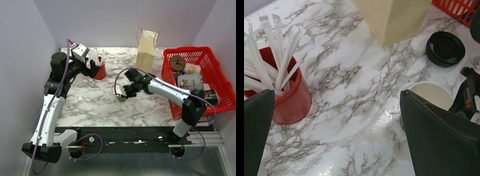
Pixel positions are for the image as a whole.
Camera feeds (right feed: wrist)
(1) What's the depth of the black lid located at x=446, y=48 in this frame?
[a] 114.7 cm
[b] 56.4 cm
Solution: b
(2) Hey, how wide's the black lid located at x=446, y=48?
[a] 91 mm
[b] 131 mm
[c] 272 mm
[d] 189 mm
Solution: a
